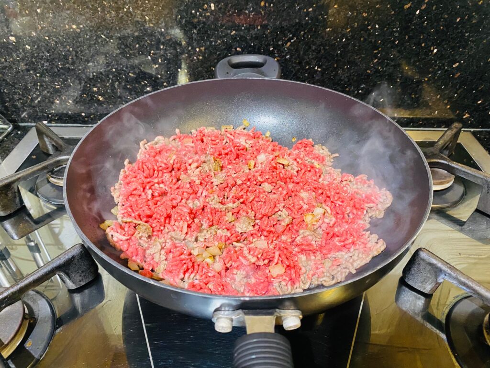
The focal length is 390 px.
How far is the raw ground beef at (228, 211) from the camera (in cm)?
34.2
